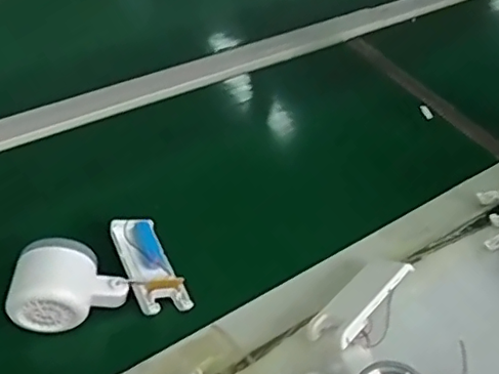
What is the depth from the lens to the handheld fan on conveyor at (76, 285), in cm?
47.3
